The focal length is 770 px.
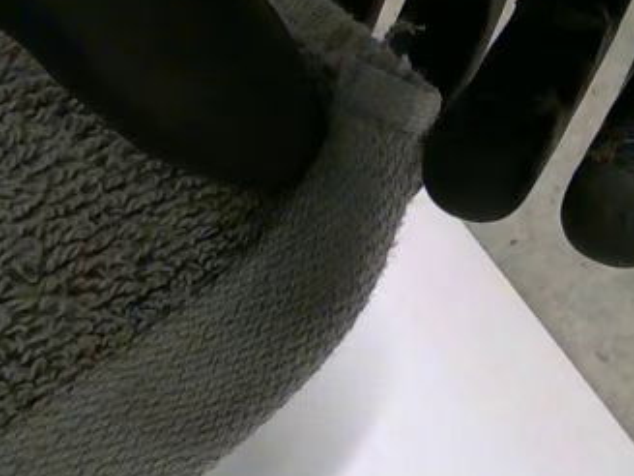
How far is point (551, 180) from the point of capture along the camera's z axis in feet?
1.708

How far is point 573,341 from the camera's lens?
1.752 ft

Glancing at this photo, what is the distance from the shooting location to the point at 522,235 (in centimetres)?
53.6

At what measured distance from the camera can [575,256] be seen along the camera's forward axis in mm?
525

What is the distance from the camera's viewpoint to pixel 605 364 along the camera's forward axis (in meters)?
0.527

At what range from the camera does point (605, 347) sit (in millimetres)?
525
